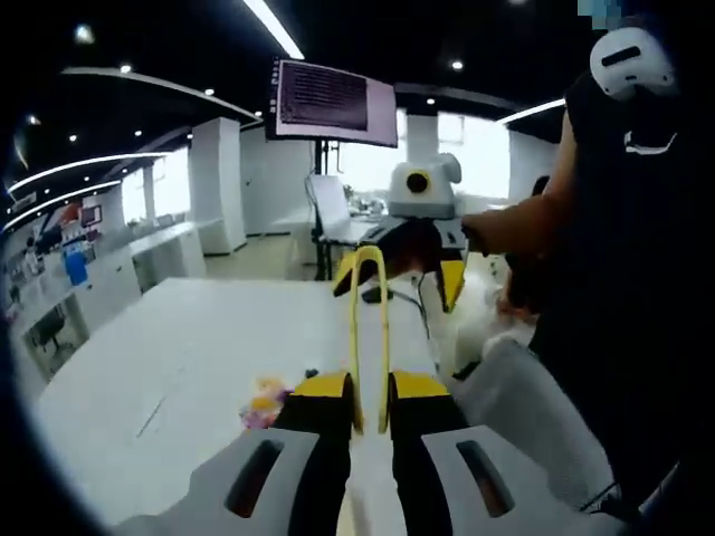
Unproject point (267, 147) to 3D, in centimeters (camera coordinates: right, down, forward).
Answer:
(-208.8, -258.5, 414.0)

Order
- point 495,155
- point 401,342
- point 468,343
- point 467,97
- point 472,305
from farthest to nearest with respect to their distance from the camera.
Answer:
point 495,155
point 467,97
point 472,305
point 468,343
point 401,342

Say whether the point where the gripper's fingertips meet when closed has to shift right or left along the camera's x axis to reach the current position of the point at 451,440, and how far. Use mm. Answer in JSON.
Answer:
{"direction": "right", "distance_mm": 27}

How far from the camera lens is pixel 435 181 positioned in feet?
0.758

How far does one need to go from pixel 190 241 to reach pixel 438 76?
4.336 m

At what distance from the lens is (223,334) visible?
552 millimetres

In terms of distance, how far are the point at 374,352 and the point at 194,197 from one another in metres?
4.628

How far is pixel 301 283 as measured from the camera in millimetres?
874

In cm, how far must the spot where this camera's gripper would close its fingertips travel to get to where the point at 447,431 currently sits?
7.2

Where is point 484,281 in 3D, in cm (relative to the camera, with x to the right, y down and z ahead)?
(143.8, 12.7, 266.1)

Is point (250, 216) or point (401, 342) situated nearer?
point (401, 342)

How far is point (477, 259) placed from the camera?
11.233 ft

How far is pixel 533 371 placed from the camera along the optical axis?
0.241 metres

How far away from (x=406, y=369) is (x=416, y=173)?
0.390 m

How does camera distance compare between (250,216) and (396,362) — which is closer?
(396,362)

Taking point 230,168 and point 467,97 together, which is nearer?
point 467,97

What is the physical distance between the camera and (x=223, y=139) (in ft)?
10.425

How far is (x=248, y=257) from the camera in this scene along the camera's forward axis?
3.579m

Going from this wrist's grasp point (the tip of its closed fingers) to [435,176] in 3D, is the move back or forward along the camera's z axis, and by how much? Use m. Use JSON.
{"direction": "forward", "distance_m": 0.105}

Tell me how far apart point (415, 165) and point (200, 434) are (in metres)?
0.535

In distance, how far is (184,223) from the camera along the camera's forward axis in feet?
9.932

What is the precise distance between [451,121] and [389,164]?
1.655 m

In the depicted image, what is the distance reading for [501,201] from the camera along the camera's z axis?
4.333m

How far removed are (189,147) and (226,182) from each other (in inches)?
65.08

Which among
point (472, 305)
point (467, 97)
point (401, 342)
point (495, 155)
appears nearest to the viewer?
point (401, 342)

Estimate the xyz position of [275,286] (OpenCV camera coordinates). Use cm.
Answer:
(-34.7, 5.6, 84.5)

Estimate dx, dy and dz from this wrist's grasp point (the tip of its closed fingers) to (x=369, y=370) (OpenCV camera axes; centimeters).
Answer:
(0.6, 15.5, 34.0)
